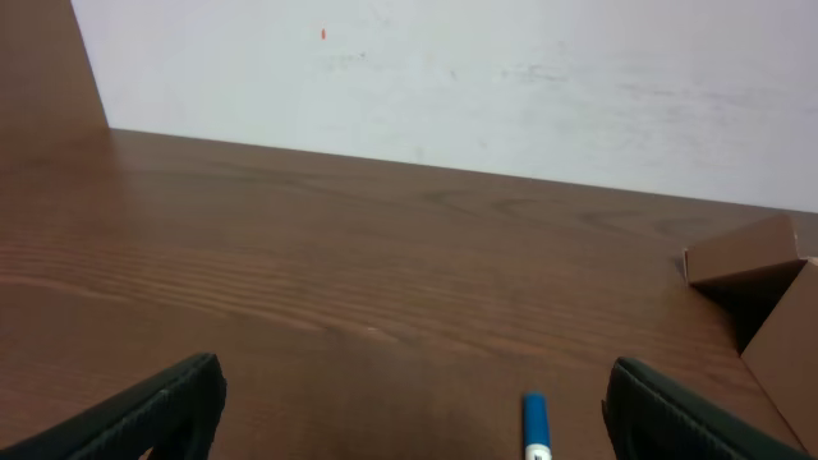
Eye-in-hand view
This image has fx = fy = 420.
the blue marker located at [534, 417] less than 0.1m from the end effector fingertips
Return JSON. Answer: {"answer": false}
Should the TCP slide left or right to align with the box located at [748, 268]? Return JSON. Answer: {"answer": "right"}
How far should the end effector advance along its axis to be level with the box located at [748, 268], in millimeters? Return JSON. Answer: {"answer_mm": 218}
